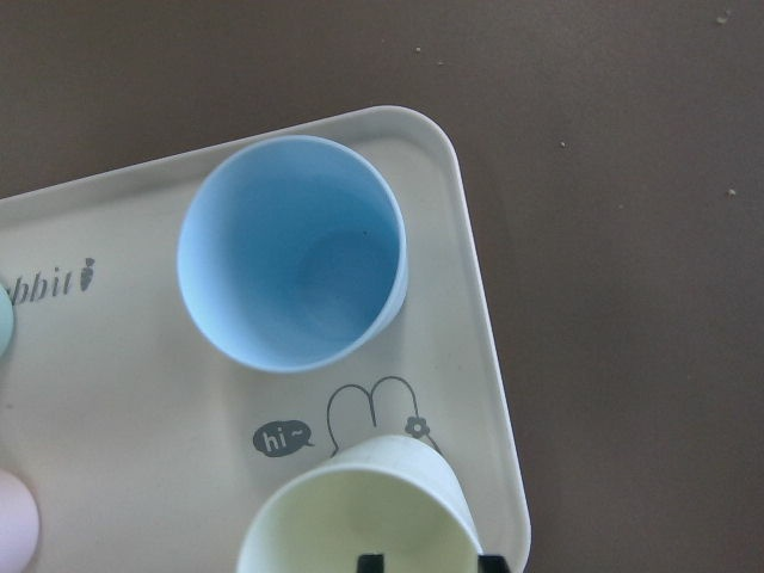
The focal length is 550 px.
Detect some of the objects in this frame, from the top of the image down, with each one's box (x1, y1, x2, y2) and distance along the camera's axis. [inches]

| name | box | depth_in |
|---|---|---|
| white tray | [0, 106, 530, 573] | 10.5 |
| blue plastic cup | [178, 136, 407, 372] | 9.7 |
| white plastic cup | [238, 436, 481, 573] | 9.4 |

